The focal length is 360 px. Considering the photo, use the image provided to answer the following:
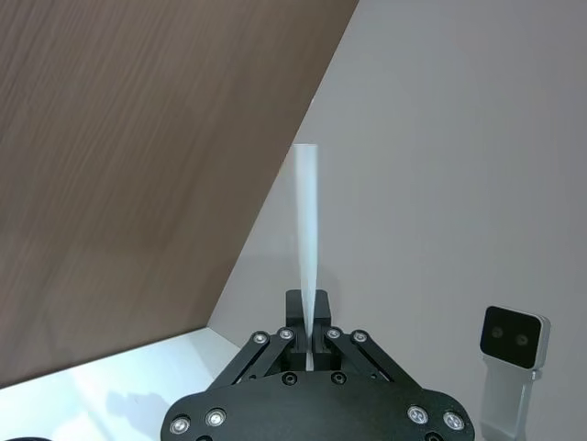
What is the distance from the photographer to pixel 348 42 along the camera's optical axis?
2.520ft

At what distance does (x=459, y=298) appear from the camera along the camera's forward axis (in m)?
0.659

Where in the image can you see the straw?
(304, 229)

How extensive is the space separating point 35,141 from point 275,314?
1.922 ft

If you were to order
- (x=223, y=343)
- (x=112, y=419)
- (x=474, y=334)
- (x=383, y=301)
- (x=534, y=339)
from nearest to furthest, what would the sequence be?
(x=534, y=339) → (x=112, y=419) → (x=474, y=334) → (x=383, y=301) → (x=223, y=343)

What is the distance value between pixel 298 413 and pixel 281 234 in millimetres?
708

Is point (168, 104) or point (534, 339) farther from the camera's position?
point (168, 104)

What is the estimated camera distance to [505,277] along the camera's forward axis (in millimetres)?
627

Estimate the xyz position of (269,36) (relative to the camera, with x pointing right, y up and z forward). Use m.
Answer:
(-0.038, 0.300, 0.579)

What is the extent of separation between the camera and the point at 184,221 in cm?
61.1

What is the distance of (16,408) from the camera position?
409 millimetres

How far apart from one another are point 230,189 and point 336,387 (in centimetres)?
60.3

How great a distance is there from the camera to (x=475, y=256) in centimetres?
65.1

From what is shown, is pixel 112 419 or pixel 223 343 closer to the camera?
pixel 112 419

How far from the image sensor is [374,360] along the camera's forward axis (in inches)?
5.72

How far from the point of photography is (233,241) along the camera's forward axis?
2.627ft

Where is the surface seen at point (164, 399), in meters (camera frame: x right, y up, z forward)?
(-0.197, -0.272, 0.550)

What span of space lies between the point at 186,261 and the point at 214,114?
278mm
